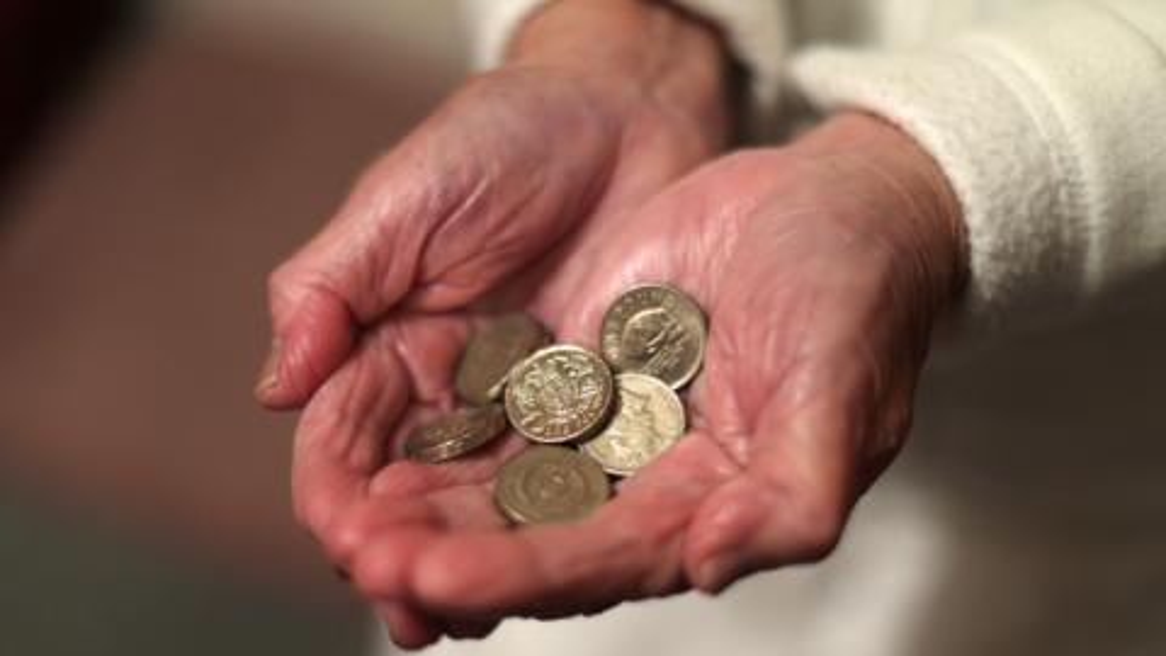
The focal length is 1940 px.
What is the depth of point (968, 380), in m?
0.462
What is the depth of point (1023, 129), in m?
0.383
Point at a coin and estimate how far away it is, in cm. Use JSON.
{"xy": [550, 487], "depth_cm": 36.9}
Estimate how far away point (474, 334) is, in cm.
42.3
